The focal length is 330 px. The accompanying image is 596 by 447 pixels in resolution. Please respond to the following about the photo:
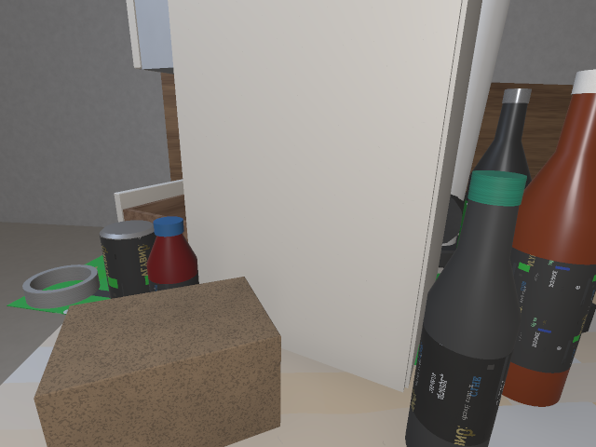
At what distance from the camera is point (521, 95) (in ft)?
1.385

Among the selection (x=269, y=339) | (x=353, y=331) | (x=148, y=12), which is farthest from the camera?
(x=148, y=12)

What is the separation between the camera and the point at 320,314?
1.167 feet

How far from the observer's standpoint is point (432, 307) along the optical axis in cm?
23.5

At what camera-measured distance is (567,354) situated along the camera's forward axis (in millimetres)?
305

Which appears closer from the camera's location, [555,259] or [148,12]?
[555,259]

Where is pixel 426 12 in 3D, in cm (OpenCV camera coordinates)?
(9.3, -15.3, 24.2)

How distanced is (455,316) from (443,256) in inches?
16.70

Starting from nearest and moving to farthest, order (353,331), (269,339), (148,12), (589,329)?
(269,339)
(353,331)
(148,12)
(589,329)

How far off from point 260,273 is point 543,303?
0.896 feet

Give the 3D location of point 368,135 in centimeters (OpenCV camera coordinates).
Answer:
(6.0, -7.5, 28.4)

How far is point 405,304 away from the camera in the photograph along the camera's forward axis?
309 millimetres

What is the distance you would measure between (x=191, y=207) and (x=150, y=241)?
7.5cm

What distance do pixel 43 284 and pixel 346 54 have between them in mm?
544

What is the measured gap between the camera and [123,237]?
0.399 m

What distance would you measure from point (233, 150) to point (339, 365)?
25.8 centimetres

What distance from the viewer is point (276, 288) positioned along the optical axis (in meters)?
0.374

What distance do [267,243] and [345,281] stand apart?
0.305ft

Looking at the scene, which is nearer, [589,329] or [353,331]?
[353,331]

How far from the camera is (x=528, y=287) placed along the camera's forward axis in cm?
29.9

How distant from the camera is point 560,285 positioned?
11.20 inches

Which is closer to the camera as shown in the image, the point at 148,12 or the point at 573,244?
the point at 573,244

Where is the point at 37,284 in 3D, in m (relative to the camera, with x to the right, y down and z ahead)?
(-0.391, 0.092, 0.501)
